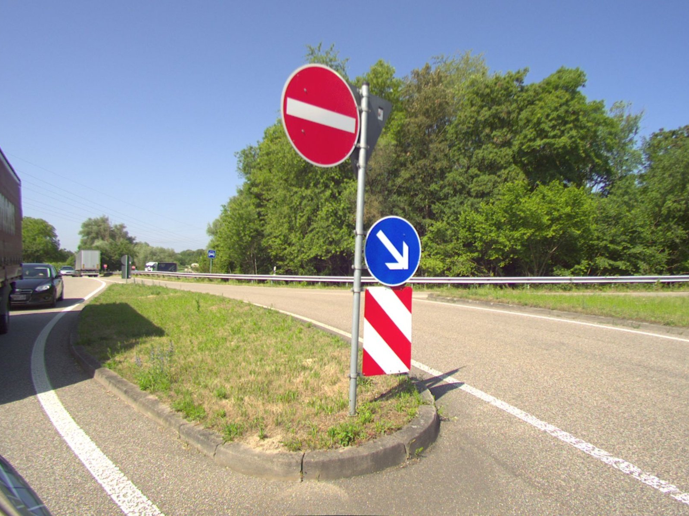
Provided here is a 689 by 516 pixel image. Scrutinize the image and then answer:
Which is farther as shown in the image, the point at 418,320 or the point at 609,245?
the point at 609,245

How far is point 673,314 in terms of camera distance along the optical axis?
32.2 ft

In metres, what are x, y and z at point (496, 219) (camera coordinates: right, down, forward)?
(9.98, -2.45, 28.32)

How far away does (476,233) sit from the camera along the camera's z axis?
30.2 m

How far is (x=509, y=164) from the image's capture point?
32023mm

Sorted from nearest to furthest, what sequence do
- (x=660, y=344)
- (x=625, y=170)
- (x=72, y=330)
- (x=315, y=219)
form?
(x=660, y=344), (x=72, y=330), (x=315, y=219), (x=625, y=170)

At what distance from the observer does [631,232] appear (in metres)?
27.0

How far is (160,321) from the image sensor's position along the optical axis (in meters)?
9.67

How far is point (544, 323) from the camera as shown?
32.6 ft

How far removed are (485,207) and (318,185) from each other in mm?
15128

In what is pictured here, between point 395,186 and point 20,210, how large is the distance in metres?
28.9

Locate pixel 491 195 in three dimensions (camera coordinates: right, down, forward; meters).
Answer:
(11.29, -4.69, 32.89)

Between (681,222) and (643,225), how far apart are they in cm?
378

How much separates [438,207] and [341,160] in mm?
31768

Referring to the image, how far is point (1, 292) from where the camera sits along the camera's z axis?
8.67 m

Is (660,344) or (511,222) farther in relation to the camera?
(511,222)

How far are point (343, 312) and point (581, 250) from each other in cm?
2339

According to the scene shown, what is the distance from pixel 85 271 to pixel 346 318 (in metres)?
64.7

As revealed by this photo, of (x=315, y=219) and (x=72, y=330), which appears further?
(x=315, y=219)

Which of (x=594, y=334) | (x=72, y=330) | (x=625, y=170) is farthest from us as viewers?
(x=625, y=170)

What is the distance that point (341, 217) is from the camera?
33983 mm

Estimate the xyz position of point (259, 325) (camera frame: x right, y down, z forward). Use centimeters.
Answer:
(-162, 126, 820)

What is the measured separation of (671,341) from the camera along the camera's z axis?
756 centimetres
